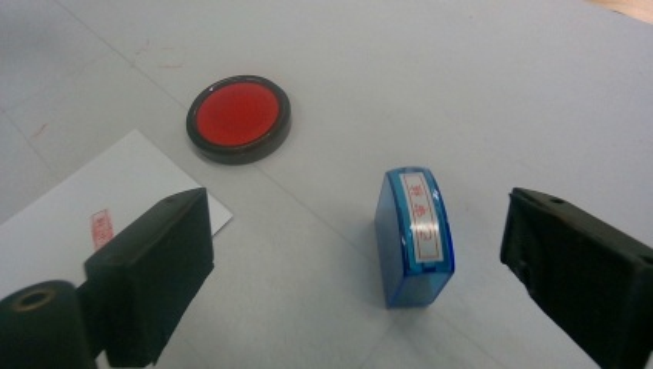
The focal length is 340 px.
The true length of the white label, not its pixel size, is 3.6 cm.
